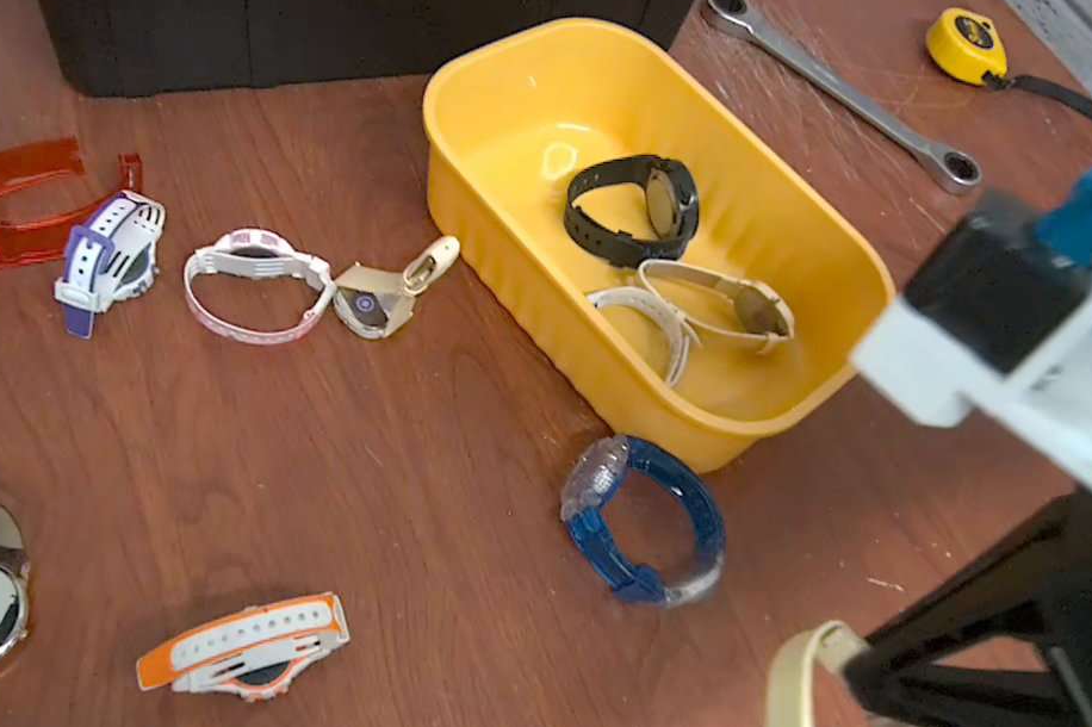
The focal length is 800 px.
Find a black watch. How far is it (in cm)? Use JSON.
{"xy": [669, 190], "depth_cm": 44.8}
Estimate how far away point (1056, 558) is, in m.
0.198
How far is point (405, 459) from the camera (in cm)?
37.6
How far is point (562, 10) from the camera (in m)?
0.494
